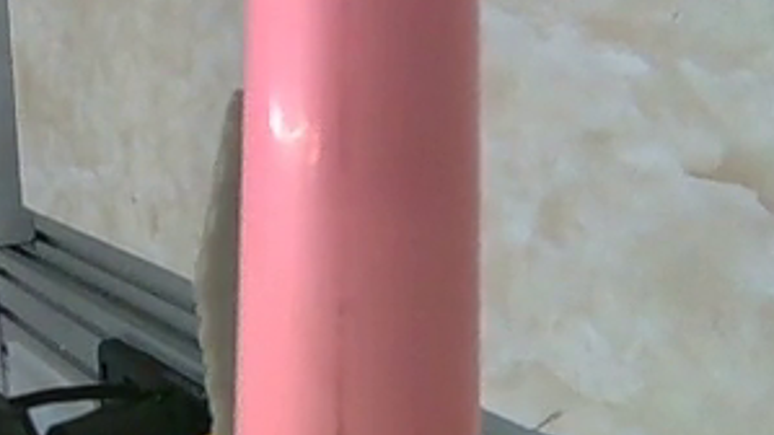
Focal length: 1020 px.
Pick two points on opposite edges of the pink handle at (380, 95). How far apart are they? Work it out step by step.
True size: about 1.3 cm
Opposite edges: (246, 93), (476, 98)
Size in the image = sqrt((476 - 246)^2 + (98 - 93)^2) = 230 px
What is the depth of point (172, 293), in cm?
51.7
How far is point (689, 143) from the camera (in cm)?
24.9
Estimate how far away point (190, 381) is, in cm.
48.6
